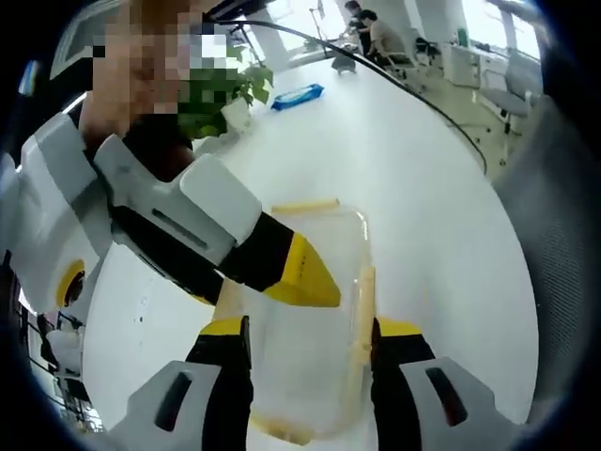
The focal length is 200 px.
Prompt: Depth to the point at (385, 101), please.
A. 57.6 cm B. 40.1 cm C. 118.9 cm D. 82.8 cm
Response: B

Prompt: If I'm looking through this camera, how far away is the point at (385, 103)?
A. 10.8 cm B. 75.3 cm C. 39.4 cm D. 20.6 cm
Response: C

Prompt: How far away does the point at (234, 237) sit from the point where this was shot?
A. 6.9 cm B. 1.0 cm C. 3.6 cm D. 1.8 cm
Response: A

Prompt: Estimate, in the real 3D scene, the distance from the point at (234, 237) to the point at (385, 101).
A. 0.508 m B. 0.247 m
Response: A

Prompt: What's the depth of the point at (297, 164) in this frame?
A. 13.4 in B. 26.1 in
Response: A

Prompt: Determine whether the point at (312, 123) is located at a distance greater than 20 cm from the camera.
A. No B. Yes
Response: B

